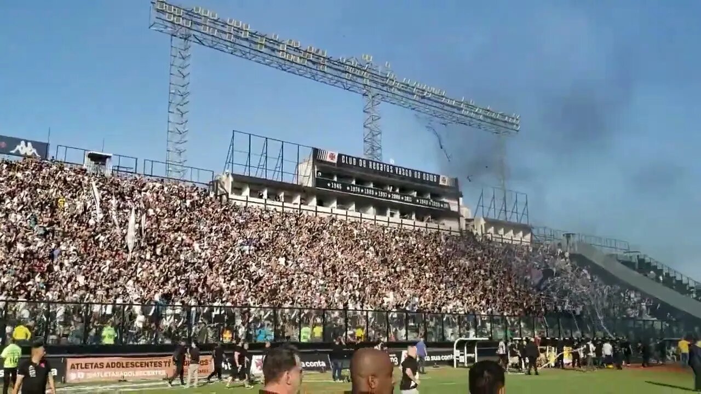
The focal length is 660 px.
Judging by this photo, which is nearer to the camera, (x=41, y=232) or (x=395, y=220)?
(x=41, y=232)

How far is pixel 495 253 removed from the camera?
5341cm

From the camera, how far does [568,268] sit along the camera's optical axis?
54.1 metres

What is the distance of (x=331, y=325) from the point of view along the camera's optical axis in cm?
3048

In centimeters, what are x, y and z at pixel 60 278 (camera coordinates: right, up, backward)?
(-1251, -353, -2830)

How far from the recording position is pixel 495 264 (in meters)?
51.2

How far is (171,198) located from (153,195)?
116 centimetres

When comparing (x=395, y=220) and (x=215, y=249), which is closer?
(x=215, y=249)

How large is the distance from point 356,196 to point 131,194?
92.8 feet

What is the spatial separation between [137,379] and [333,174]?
39.3 metres

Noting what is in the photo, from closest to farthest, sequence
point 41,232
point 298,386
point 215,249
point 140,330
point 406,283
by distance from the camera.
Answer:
point 298,386 < point 140,330 < point 41,232 < point 215,249 < point 406,283

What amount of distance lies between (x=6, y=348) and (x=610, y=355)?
1197 inches

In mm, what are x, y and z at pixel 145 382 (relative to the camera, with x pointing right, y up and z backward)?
(-7595, -6884, -24359)

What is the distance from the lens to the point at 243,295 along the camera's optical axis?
3347 cm

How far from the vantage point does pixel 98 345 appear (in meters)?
24.0

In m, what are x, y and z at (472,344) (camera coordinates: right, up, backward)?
(6.54, -7.88, -35.03)

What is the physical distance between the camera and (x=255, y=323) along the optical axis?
91.8 ft

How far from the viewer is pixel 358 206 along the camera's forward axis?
2470 inches

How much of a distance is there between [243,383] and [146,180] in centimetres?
1810

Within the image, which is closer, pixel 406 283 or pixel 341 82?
pixel 406 283

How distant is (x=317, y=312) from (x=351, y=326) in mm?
2183

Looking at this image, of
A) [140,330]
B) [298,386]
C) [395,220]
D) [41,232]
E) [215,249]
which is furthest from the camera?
[395,220]

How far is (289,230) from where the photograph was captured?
42312 mm
